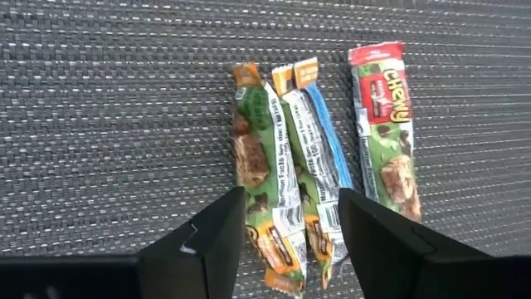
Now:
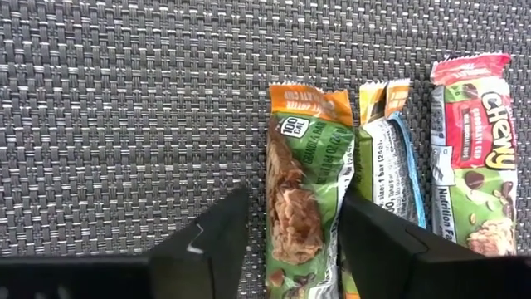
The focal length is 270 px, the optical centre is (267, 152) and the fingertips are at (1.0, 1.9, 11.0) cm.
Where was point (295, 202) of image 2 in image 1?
[246, 144]
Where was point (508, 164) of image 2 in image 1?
[404, 118]
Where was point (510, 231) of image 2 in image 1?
[407, 163]
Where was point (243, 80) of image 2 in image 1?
[216, 67]
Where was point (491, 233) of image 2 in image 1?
[395, 166]
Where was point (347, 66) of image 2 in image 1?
[290, 55]
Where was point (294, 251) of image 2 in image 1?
[251, 177]
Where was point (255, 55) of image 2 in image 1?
[224, 49]
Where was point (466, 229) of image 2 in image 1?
[379, 165]
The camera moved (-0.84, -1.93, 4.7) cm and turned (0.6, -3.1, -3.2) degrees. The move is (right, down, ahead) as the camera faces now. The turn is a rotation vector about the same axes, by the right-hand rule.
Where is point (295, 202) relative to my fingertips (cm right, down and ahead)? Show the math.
Same point in image 1: (246, 144)
Lens distortion: small
Without the rotation = (246, 144) rotated by (-0.6, 3.1, 3.2) degrees = (261, 146)
Shift in y = 146 - 202 = -56 px
Pixels from centre = 146 - 152 = -6 px
Depth = (focal length × move down - pixels from centre × move ahead) / shift = (270 × (-1.93) - (-6) × 4.7) / (-56) = (-521.1 - (-28.2)) / (-56) = -492.9 / (-56) = 8.8 cm
Right of the camera = (x - centre x) × depth / focal length = (295 - 267) × 8.8 / 270 = 0.9 cm
Down from the camera = (y - centre y) × depth / focal length = (202 - 152) × 8.8 / 270 = 1.6 cm
Offset = (right, down, depth) - fingertips = (0.9, 1.6, 8.8) - (1.0, 1.9, 11.0) = (-0.1, -0.3, -2.2) cm
If I closed now, would that point be between the fingertips? yes
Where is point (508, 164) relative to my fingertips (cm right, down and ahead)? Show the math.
Same point in image 1: (404, 118)
Lens distortion: small
Without the rotation = (404, 118) rotated by (-0.6, 3.1, 3.2) degrees = (424, 128)
Shift in x = 424 - 508 = -84 px
Pixels from centre = 424 - 267 = 157 px
Depth = (focal length × move right - pixels from centre × move ahead) / shift = (270 × (-0.84) - 157 × 4.7) / (-84) = (-226.8 - 737.9) / (-84) = -964.7 / (-84) = 11.5 cm
Right of the camera ≈ 10.4 cm
Down from the camera ≈ 0.6 cm
Offset = (right, down, depth) - fingertips = (10.4, 0.6, 11.5) - (1.0, 1.9, 11.0) = (9.4, -1.3, 0.5) cm
If I closed now, would that point be between the fingertips? no
